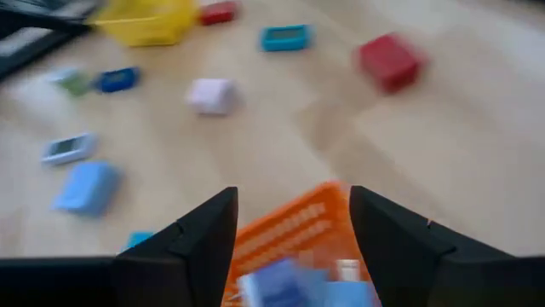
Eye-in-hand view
gripper lateral delta to the white plug block at 210,96 ... 8 cm left.
end effector to the white plug block at 210,96 axial ... 23 cm.
